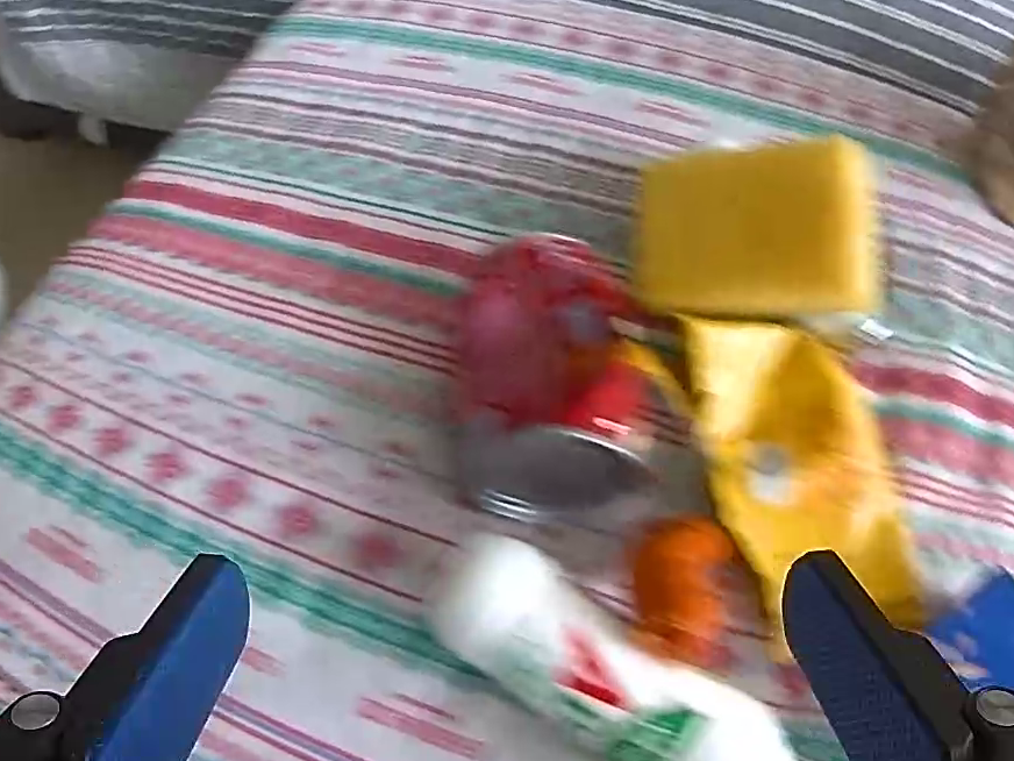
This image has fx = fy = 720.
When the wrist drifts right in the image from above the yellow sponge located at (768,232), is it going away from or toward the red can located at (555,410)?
away from
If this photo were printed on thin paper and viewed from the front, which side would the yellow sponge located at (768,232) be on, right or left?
right
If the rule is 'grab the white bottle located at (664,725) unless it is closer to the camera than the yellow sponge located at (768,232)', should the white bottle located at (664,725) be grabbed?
no
